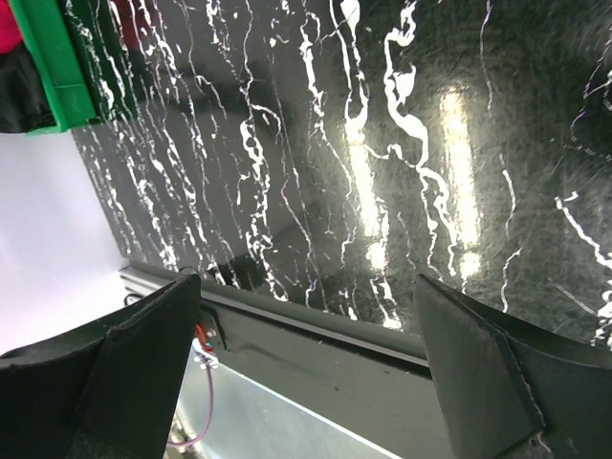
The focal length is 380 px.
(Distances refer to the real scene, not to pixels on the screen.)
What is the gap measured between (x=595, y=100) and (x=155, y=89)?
0.439 metres

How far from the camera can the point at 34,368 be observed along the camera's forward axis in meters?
0.062

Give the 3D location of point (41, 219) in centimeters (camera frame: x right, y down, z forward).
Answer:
(-53.9, -2.8, 74.4)

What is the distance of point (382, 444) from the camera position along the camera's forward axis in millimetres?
403

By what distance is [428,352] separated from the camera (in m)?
0.133

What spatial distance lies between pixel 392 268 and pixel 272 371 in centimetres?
28.8

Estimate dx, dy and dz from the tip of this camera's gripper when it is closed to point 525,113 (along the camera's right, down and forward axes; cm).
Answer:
(12.0, -8.5, 5.4)

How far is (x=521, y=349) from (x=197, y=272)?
535 mm

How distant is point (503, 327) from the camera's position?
0.090m

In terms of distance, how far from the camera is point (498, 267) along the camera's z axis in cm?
24.7

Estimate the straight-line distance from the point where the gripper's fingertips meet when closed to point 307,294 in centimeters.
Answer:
25.5

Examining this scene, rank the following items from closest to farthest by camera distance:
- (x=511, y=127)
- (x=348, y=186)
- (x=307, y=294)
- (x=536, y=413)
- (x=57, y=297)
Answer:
(x=536, y=413), (x=511, y=127), (x=348, y=186), (x=307, y=294), (x=57, y=297)

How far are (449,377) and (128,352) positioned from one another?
0.091 meters

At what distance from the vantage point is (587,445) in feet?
0.202

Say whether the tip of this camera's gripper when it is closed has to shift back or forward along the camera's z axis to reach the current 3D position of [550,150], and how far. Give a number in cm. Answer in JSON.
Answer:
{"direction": "forward", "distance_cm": 5.2}

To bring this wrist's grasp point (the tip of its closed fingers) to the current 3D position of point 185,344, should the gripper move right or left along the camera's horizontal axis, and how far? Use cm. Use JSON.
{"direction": "left", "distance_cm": 4.2}

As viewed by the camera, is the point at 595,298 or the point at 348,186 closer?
the point at 595,298

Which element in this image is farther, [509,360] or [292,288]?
[292,288]

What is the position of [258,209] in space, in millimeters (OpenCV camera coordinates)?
(-55, -25, 401)

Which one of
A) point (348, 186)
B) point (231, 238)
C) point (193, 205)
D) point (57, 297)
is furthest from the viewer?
point (57, 297)

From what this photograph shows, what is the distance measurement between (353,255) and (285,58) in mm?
174

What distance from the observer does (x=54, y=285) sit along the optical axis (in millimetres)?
768

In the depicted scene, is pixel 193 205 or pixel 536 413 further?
pixel 193 205

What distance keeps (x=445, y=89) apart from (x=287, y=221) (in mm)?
198

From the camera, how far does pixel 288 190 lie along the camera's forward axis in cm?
35.8

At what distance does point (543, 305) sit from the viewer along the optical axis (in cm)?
23.5

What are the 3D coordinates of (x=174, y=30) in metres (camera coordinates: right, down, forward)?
(-0.140, -0.210, 0.383)
